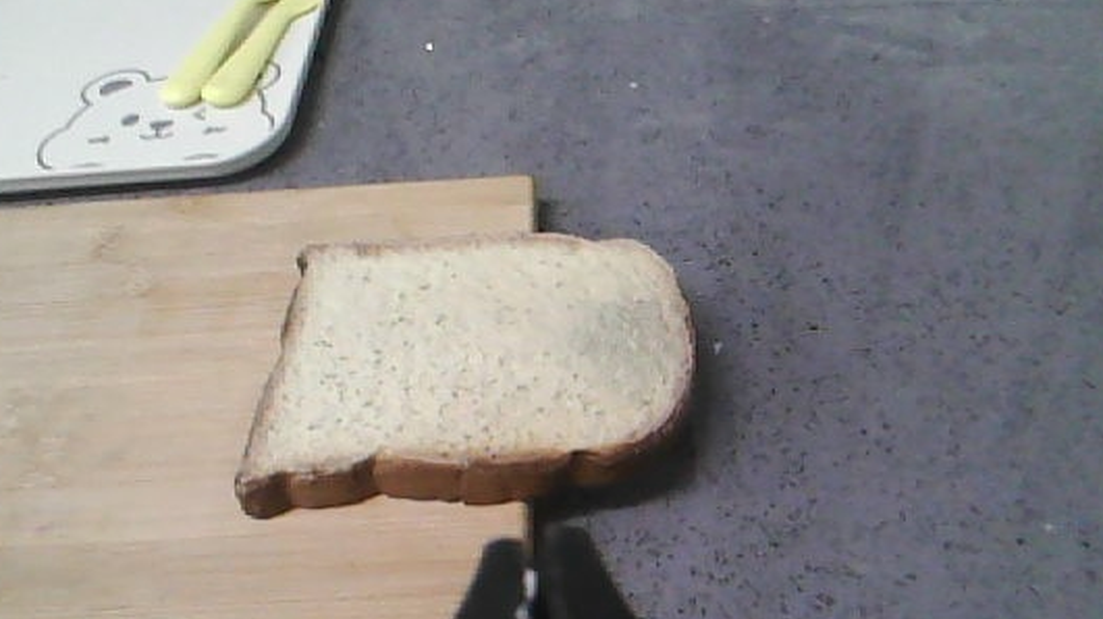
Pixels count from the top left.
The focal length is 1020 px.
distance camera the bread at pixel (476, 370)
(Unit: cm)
32.2cm
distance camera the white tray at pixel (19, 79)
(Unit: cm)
55.0cm
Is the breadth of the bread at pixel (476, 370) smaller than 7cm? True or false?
false
